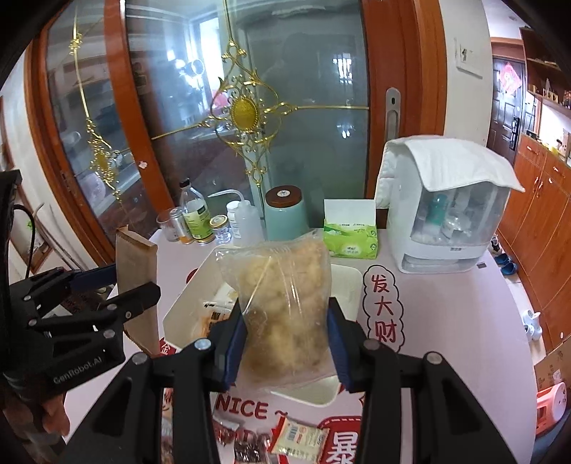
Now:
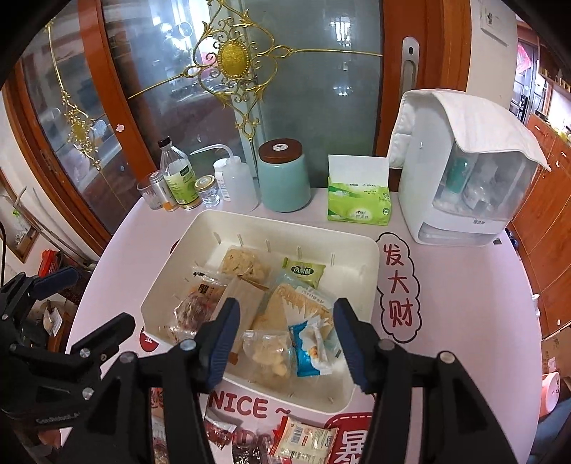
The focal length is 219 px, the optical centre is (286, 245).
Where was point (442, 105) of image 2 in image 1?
[412, 153]
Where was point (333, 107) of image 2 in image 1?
[330, 153]
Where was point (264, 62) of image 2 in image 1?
[270, 118]
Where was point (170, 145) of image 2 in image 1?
[189, 186]
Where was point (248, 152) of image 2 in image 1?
[256, 196]
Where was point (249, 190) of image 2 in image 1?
[257, 229]
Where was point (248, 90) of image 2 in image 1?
[257, 142]
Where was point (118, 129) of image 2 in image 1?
[141, 165]
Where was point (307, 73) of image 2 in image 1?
[306, 127]
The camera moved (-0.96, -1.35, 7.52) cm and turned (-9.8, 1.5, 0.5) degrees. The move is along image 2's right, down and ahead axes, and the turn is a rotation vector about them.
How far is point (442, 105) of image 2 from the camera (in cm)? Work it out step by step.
In image 1: (412, 153)
Lens distortion: too large to triangulate
Depth ≈ 18.1 cm
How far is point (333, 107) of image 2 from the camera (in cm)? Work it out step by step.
In image 1: (330, 153)
Lens distortion: too large to triangulate
Depth ≈ 38.3 cm
